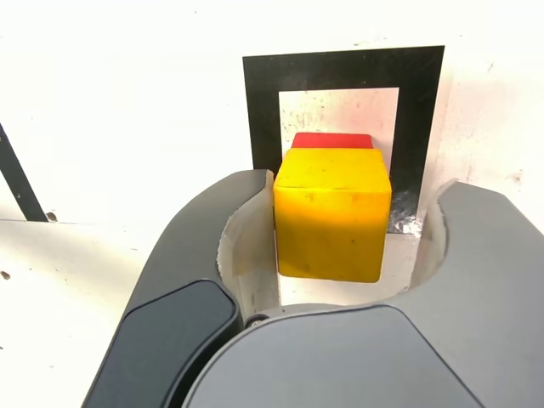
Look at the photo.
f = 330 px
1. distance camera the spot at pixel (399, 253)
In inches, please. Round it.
Around 8 in
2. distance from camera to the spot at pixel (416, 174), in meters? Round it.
Around 0.19 m
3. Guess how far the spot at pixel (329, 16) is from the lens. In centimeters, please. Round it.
Around 16 cm
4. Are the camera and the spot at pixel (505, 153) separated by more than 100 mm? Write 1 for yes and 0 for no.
1
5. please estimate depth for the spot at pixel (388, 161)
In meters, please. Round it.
Around 0.18 m
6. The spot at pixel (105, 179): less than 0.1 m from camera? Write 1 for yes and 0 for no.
0
